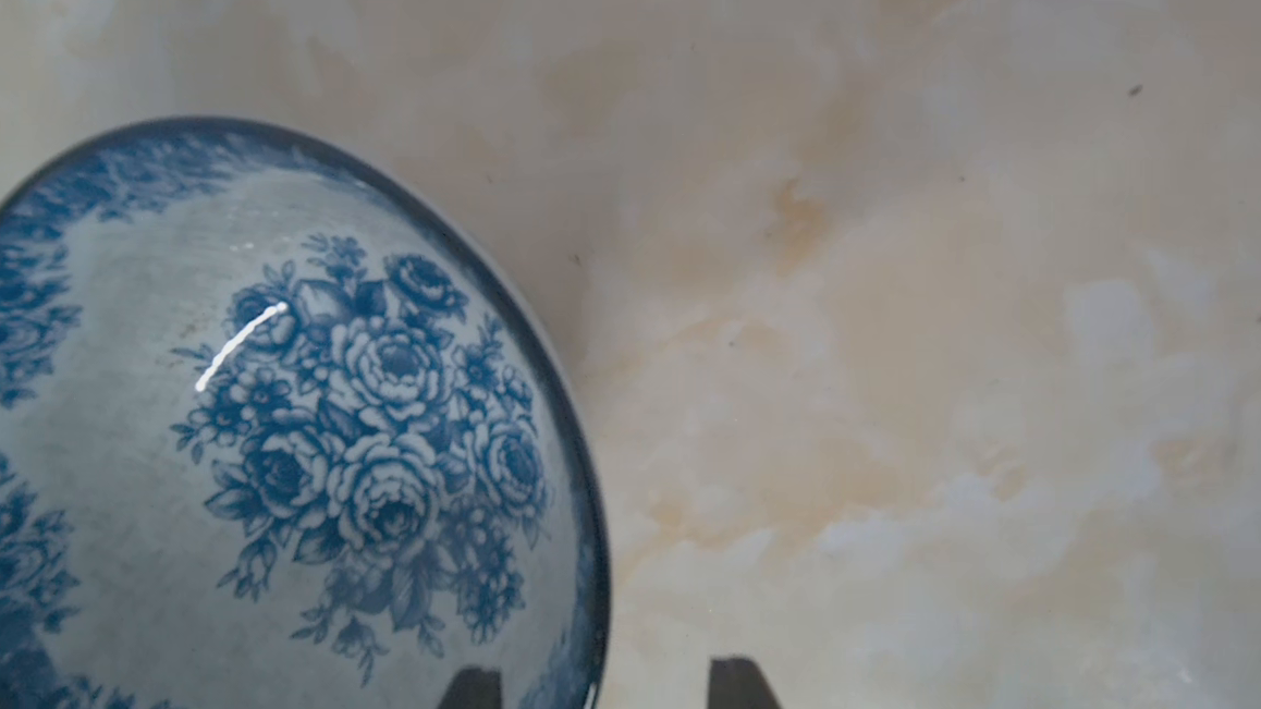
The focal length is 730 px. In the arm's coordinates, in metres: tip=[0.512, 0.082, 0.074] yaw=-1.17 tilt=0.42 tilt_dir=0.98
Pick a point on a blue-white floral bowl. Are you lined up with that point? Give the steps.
Blue-white floral bowl: pixel (257, 481)
Where the gripper would land: (604, 649)
Gap right in the image: about -0.078 m
Gap up in the image: about 0.001 m
Image right, in the arm's axes = (cos(yaw), sin(yaw)) = (cos(-1.17), sin(-1.17)) = (0.390, -0.921)
Image up, in the arm's axes = (-sin(yaw), cos(yaw)) = (0.921, 0.390)
Move = gap right * image right + gap up * image up = -0.078 * (0.390, -0.921) + 0.001 * (0.921, 0.390) = (-0.029, 0.072) m
Goal = tip + move = (0.512, 0.082) + (-0.029, 0.072) = (0.483, 0.154) m
Length of the move = sqrt((-0.029)^2 + 0.072^2) = 0.078 m
Lined up (within 0.02 m)? 0.078 >= 0.02, so no
